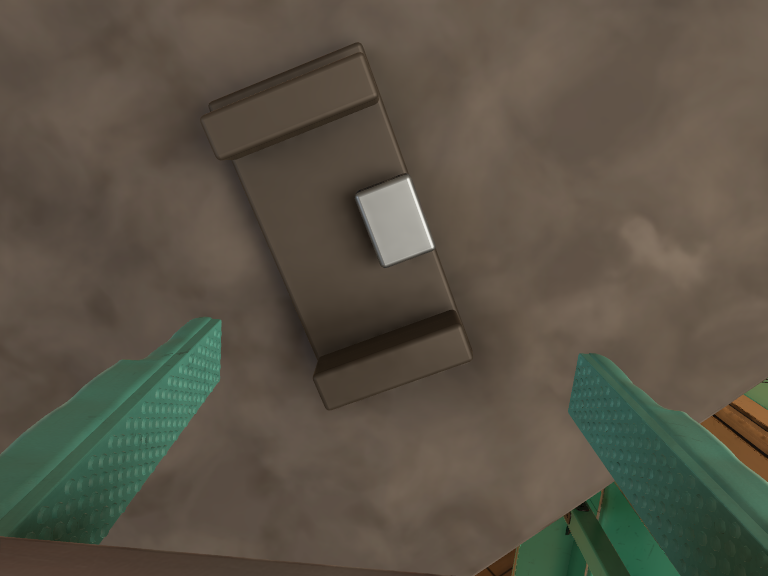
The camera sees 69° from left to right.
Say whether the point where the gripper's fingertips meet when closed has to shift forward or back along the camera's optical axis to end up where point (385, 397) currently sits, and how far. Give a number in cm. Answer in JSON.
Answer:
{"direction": "forward", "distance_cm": 4.1}

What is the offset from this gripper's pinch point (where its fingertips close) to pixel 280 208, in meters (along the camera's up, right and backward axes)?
(0.059, -0.045, -0.012)

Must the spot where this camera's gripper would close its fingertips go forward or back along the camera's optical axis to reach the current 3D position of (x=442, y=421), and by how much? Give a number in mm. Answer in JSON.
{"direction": "forward", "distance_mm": 44}

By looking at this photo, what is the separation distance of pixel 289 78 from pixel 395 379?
118mm

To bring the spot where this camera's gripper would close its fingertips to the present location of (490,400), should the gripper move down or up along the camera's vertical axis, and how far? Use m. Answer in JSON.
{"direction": "down", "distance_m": 0.021}

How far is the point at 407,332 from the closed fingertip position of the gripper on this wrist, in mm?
17

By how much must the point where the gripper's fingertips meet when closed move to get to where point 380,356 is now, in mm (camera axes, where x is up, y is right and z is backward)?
(3, -6, -3)

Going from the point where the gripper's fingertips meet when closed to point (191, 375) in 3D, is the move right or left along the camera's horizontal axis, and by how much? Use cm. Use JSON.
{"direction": "left", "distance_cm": 6.4}

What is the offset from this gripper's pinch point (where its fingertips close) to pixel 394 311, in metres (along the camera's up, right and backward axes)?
(0.019, -0.001, -0.022)

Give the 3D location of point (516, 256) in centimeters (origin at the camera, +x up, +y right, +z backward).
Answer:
(1.3, 5.5, -23.3)

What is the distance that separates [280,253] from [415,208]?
57mm

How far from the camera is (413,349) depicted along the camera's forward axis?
8.21 inches

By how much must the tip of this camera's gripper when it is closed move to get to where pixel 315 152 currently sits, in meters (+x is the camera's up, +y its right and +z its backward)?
(0.080, -0.031, -0.007)

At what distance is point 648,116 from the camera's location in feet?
0.721

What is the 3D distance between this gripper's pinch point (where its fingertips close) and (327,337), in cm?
3.8

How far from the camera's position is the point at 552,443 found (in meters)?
0.253

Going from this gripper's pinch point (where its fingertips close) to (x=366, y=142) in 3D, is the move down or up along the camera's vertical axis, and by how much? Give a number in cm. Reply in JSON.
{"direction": "up", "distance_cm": 8.4}

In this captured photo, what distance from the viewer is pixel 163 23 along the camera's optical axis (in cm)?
21.2

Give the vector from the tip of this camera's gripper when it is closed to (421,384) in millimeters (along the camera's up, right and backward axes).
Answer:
(-13, 11, -40)
